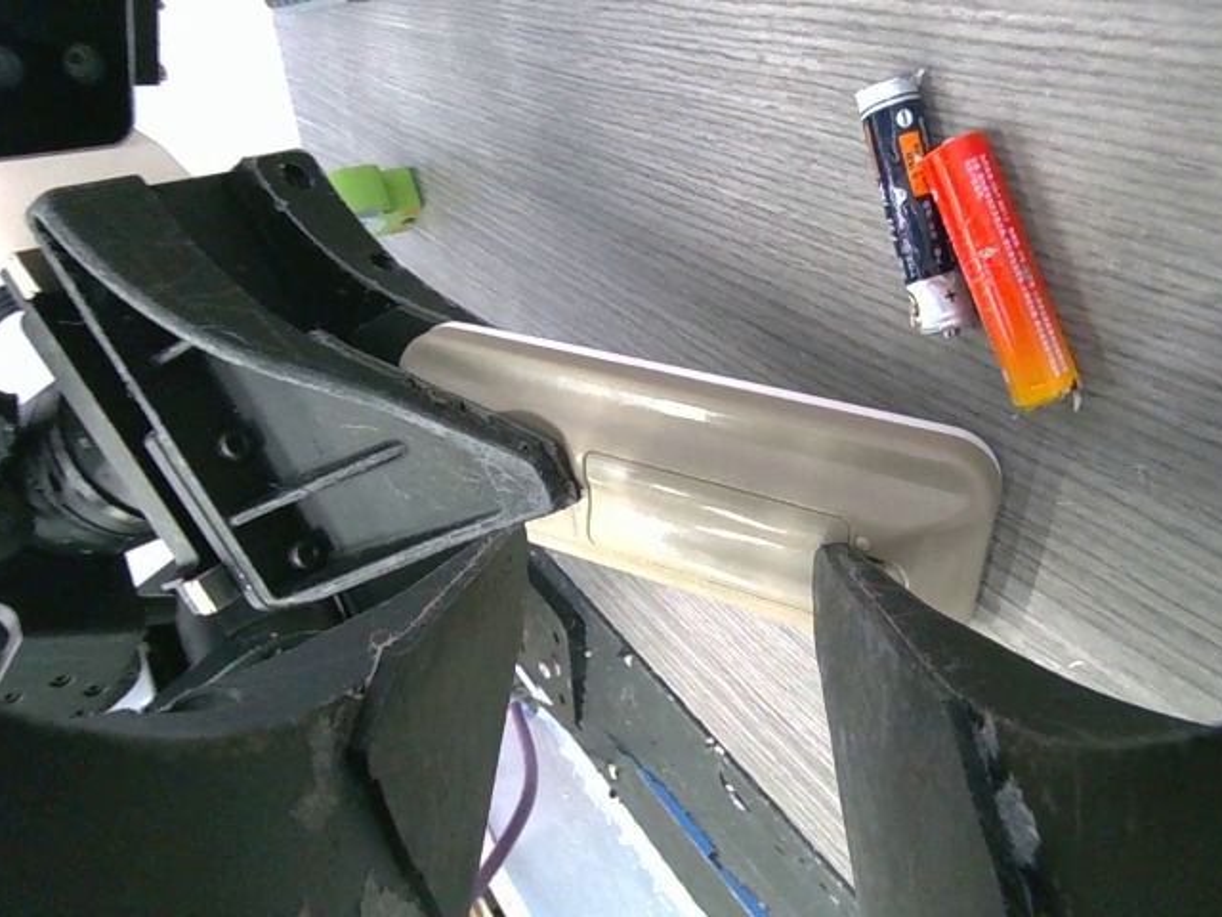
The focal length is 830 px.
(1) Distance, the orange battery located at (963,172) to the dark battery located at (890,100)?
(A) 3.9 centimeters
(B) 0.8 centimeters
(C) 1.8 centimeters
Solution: C
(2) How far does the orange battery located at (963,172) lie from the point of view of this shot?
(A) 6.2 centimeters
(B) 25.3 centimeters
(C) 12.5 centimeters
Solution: C
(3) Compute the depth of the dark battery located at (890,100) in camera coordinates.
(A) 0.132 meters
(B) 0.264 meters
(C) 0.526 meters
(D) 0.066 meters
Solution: A
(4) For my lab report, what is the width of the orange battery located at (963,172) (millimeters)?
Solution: 10 millimeters
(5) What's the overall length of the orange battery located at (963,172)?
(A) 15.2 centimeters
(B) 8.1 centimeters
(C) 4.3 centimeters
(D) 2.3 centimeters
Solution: C
